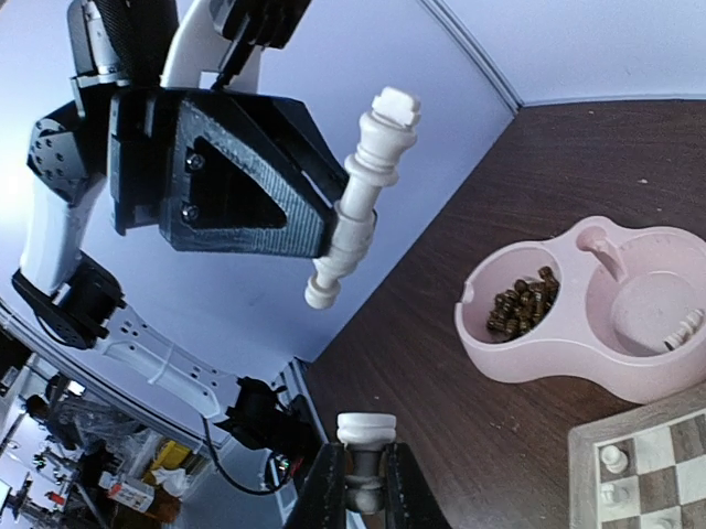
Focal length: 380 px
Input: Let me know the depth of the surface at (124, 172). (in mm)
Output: 125 millimetres.
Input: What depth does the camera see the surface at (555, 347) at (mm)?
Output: 295 millimetres.
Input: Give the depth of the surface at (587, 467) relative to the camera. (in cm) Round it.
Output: 22 centimetres.
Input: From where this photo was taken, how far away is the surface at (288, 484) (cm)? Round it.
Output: 49 centimetres.
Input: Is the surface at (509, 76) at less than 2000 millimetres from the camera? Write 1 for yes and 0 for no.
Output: 1
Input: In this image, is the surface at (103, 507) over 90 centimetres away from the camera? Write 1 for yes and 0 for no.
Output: 1
